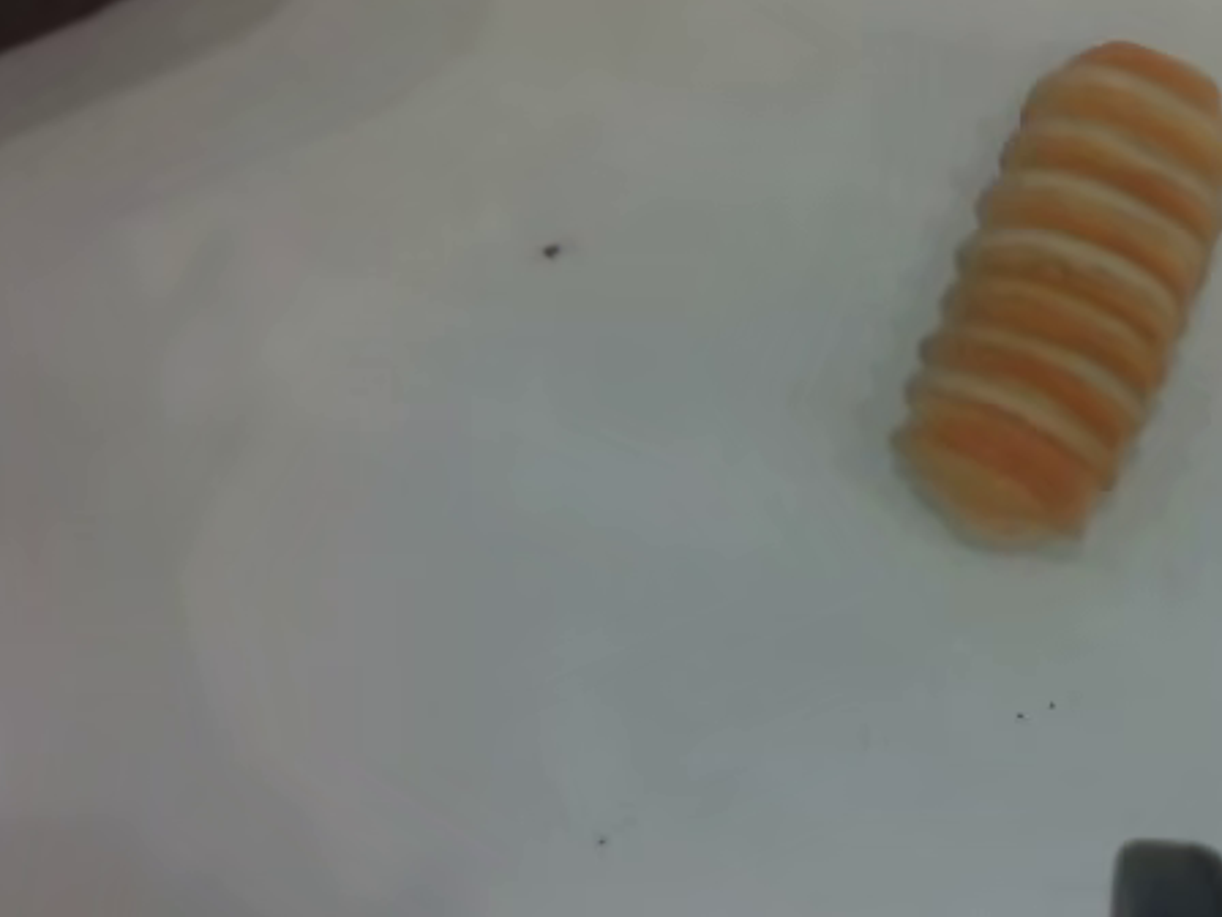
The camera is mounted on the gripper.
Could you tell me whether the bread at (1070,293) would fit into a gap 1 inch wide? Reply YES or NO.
NO
